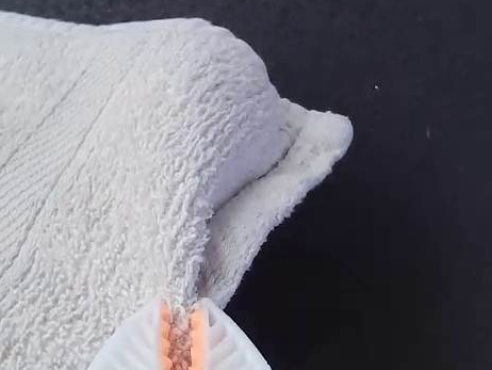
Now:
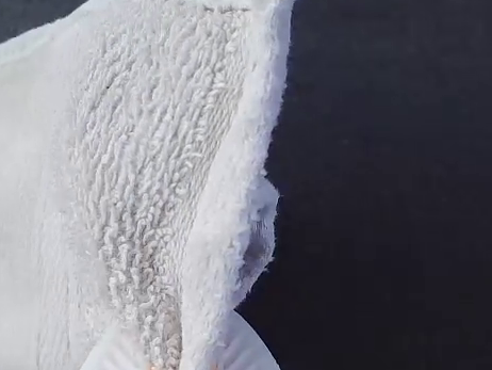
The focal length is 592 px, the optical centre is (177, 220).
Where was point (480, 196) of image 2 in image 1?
out of view
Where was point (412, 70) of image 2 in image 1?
out of view
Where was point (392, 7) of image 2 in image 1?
out of view
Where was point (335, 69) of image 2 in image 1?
[483, 173]
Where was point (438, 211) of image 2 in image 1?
out of view
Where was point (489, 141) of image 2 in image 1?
out of view
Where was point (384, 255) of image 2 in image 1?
out of view
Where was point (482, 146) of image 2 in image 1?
out of view
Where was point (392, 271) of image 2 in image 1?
out of view
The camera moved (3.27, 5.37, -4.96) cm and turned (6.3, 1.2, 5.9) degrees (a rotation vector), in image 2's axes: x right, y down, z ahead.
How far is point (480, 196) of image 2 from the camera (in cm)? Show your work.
In image 1: out of view, so can't triangulate
Depth by eye ≈ 19.1 cm
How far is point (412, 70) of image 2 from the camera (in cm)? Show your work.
In image 1: out of view, so can't triangulate
Depth by eye ≈ 21.2 cm
